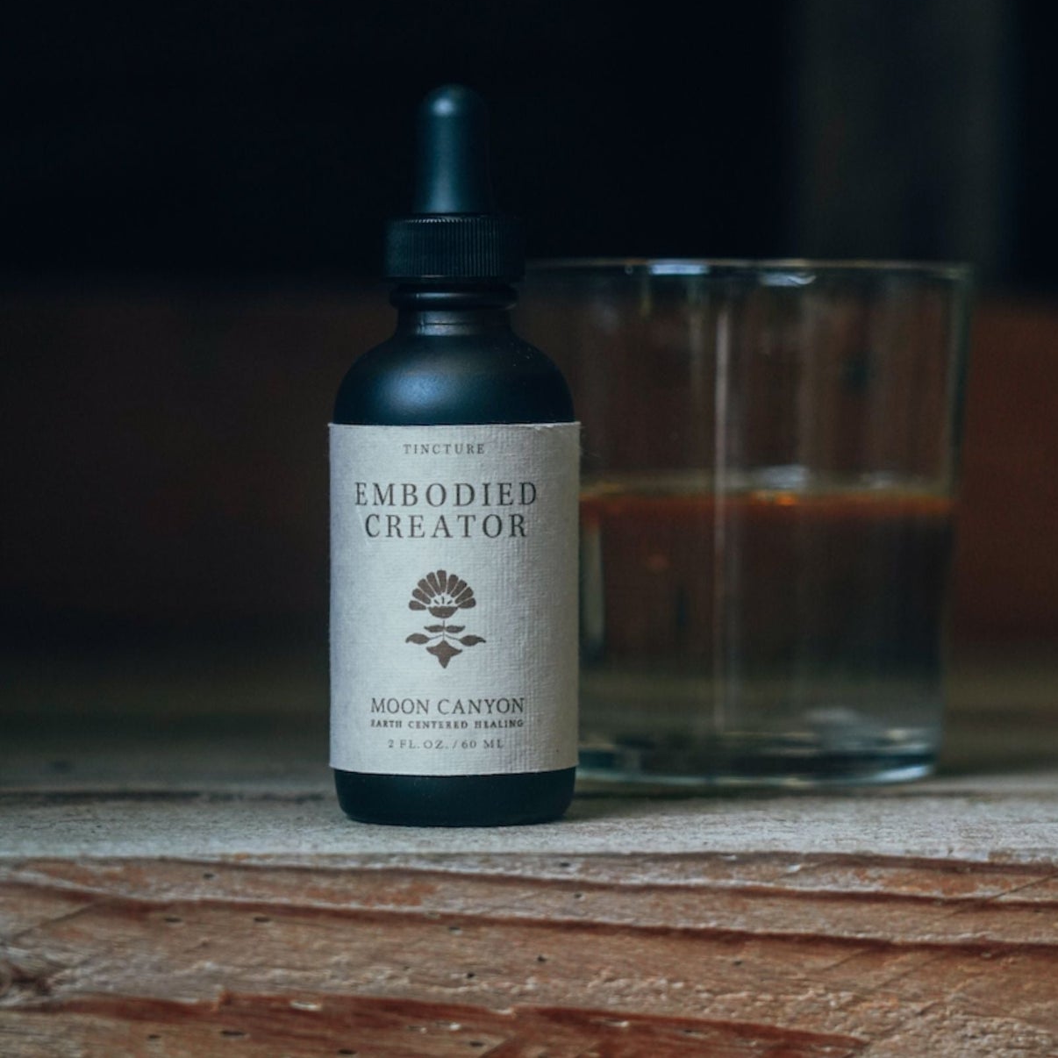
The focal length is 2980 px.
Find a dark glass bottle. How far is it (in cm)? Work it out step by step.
Pixel: (449, 391)
Edge pixels: (449, 822), (454, 87)
Span in the image = sqrt((454 - 449)^2 + (822 - 87)^2) = 735 px
Physical span ≈ 11.5 cm
Depth = focal length * physical span / span in the image = 2980 * 11.5 / 735 = 46.6 cm
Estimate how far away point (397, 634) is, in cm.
46.1
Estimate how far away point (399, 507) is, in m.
0.462
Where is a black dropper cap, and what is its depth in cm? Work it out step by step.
Pixel: (454, 200)
Edge pixels: (452, 86), (456, 276)
Span in the image = sqrt((456 - 452)^2 + (276 - 86)^2) = 190 px
Physical span ≈ 3.0 cm
Depth = focal length * physical span / span in the image = 2980 * 3.0 / 190 = 47.1 cm
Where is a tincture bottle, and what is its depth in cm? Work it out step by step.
Pixel: (452, 522)
Edge pixels: (452, 821), (456, 86)
Span in the image = sqrt((456 - 452)^2 + (821 - 86)^2) = 735 px
Physical span ≈ 11.4 cm
Depth = focal length * physical span / span in the image = 2980 * 11.4 / 735 = 46.2 cm
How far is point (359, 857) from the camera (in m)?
0.444
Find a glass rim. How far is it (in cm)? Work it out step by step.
Pixel: (740, 265)
Edge pixels: (527, 265), (973, 272)
Span in the image = sqrt((973 - 527)^2 + (272 - 265)^2) = 446 px
Physical span ≈ 7.8 cm
Depth = focal length * physical span / span in the image = 2980 * 7.8 / 446 = 52.1 cm
